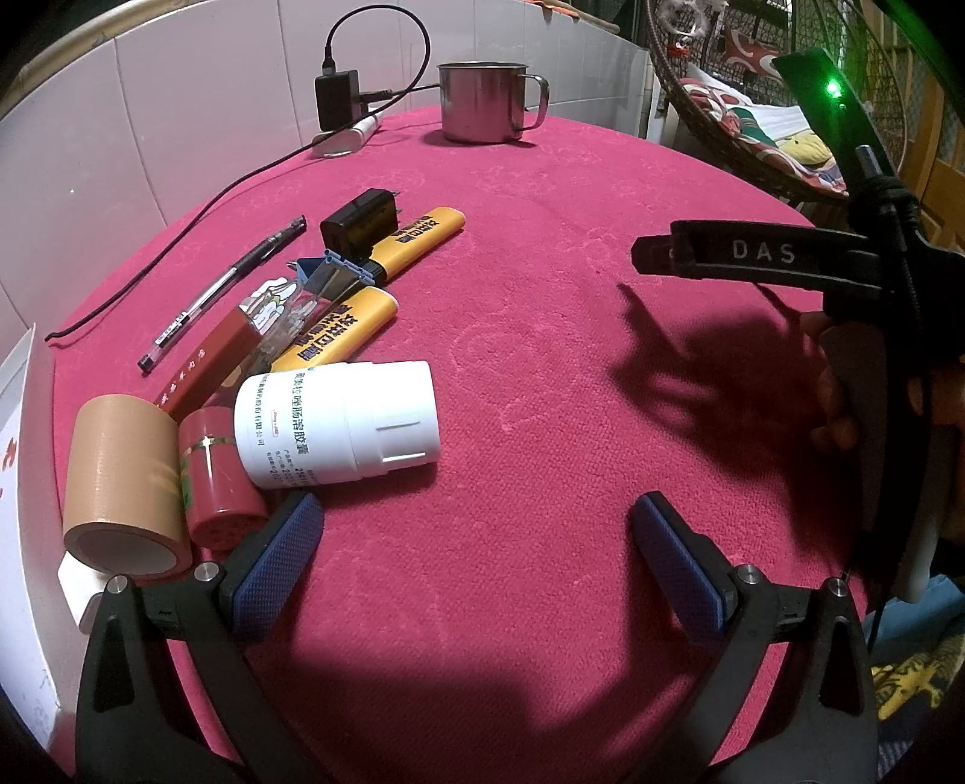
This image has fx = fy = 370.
**Question:** Along the viewing direction, how far away is the black charger? Roughly is fine. Reply in plain English.
**Answer:** Roughly 26 centimetres from the viewpoint.

**Question:** What's the range from the camera to the white tube? Roughly is fine. Reply in plain English.
**Answer:** It's about 30 centimetres away.

**Question:** I'd like to know the width of the white pill bottle. Roughly is fine. Reply in plain English.
**Answer:** Maybe 3 centimetres.

**Question:** distance from camera to the red box? Roughly is fine. Reply in plain English.
**Answer:** Maybe 11 centimetres.

